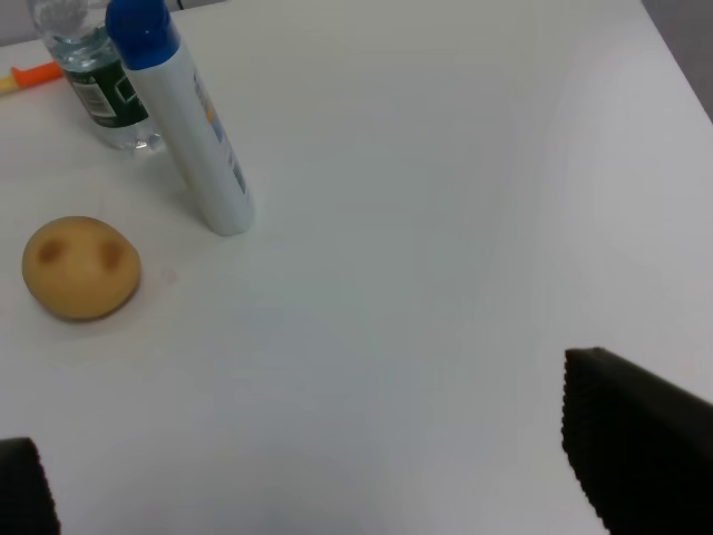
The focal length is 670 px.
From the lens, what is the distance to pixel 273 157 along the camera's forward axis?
50.8cm

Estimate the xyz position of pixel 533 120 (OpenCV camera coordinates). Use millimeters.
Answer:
(131, -110, 491)

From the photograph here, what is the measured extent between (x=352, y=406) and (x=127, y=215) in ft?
0.772

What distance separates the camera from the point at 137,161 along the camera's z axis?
532mm

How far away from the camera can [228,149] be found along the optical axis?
417mm

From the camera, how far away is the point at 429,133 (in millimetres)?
499

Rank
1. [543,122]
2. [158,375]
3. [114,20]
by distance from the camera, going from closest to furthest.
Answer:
[114,20]
[158,375]
[543,122]

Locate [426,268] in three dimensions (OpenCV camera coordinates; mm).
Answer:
(46, -2, 425)

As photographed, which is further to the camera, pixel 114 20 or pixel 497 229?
pixel 497 229

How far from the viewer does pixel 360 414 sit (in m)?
0.372

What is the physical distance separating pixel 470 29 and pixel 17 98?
396mm

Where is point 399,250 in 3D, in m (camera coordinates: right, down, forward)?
(0.030, -0.014, 0.437)

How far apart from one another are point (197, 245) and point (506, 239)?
0.209m

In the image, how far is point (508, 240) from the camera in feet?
1.406

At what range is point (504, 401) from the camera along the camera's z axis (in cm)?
36.5

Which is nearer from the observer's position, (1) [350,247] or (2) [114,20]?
(2) [114,20]

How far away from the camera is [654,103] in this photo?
0.484 metres

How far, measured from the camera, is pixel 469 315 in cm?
40.0

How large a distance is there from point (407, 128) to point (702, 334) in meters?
0.246

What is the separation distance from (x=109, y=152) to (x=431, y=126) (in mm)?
257

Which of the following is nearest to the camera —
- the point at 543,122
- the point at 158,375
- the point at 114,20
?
the point at 114,20

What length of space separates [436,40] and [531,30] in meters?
0.078

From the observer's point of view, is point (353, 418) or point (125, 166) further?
point (125, 166)
